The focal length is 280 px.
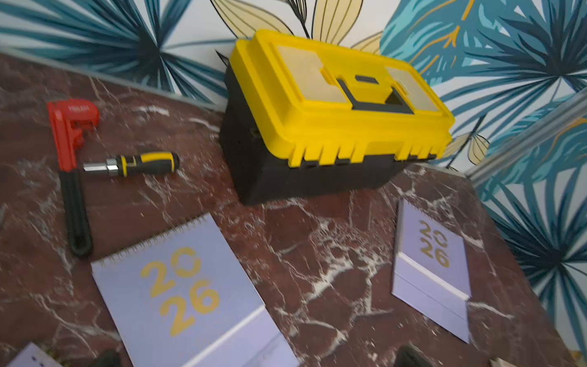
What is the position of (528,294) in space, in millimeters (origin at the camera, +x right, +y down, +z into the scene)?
(502, 228, 660)

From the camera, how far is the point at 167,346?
25.9cm

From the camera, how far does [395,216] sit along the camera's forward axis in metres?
0.59

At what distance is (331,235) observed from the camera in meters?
0.47

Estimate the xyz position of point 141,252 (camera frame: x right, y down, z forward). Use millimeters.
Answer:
(-177, 75, 294)

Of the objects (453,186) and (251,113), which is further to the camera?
(453,186)

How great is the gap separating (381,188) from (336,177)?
7.57 inches

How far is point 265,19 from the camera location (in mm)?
453

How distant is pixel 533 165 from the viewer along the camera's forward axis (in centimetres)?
79.5

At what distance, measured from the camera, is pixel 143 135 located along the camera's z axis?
15.73 inches

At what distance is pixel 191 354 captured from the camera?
26.7 centimetres

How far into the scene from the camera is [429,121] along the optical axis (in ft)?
1.48

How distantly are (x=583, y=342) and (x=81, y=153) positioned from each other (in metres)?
1.01

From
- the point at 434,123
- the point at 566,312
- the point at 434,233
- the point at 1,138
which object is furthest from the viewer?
the point at 566,312

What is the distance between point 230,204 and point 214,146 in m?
0.11

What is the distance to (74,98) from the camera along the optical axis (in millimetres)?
351

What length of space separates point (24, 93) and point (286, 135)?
0.37 m

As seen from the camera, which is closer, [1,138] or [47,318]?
[47,318]

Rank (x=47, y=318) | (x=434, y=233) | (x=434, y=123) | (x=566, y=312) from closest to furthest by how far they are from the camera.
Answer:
1. (x=47, y=318)
2. (x=434, y=123)
3. (x=434, y=233)
4. (x=566, y=312)

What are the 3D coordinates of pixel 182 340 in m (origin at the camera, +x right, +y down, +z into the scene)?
(-0.118, 0.156, 0.269)

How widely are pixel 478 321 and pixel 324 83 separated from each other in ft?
1.59

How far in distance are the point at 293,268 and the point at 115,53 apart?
1.421 ft

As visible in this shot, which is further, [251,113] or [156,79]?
[156,79]
